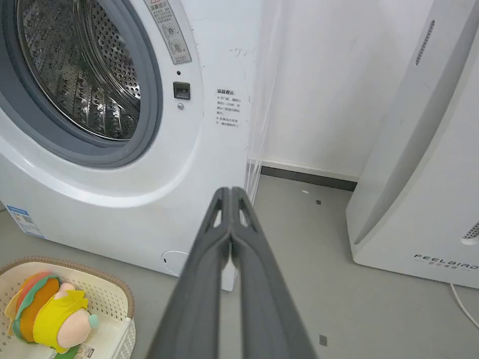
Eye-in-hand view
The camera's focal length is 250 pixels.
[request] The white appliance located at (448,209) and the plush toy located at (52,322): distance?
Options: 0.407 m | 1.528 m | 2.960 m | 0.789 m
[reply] 0.789 m
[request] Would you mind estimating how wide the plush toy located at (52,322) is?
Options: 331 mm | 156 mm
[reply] 156 mm
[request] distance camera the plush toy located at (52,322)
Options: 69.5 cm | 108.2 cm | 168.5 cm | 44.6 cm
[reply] 44.6 cm
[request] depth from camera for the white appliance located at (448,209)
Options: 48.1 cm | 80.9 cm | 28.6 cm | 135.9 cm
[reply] 48.1 cm
